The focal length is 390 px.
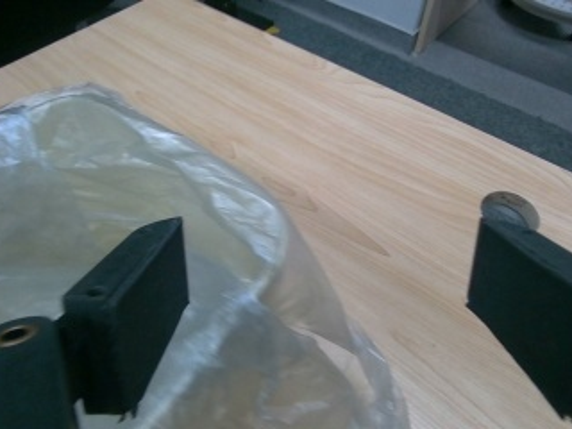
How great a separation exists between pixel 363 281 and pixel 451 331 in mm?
71

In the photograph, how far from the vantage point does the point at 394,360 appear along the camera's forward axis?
0.264m

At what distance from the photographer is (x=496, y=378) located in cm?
25.5

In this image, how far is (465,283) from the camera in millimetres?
295

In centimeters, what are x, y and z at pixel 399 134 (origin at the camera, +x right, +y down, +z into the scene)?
(11.5, -8.1, 39.1)

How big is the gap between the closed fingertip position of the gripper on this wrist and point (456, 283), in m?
0.224

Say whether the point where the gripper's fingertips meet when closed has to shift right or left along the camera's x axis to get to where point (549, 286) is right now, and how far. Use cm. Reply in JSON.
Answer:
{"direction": "right", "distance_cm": 3.7}

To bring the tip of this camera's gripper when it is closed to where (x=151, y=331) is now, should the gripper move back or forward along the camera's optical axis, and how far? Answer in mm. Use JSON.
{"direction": "back", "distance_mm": 35}

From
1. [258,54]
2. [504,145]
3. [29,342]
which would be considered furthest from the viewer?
[258,54]

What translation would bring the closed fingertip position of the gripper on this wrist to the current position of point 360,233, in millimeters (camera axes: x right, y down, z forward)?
(50, 9, 211)

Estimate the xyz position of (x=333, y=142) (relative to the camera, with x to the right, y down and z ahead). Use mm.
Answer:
(47, -72, 385)

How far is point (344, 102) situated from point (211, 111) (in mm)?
142

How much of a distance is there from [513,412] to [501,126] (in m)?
1.202

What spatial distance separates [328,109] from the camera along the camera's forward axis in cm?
41.3

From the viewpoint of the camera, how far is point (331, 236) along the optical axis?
322 mm

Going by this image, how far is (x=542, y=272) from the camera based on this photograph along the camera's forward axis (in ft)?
0.235

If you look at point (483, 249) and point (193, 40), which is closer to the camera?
point (483, 249)

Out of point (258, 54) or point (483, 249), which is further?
point (258, 54)

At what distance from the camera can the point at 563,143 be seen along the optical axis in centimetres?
117.8

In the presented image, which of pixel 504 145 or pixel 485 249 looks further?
pixel 504 145

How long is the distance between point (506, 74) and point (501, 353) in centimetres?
142.9

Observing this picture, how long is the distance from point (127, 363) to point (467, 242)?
30.6 cm

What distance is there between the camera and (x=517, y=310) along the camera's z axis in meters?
0.079

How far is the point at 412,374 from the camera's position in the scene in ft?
0.846

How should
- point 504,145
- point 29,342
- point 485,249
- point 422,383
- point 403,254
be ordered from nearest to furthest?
point 29,342
point 485,249
point 422,383
point 403,254
point 504,145

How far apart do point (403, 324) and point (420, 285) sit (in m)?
0.036

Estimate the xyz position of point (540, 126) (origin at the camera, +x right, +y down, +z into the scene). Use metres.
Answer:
(0.823, -0.286, 1.226)
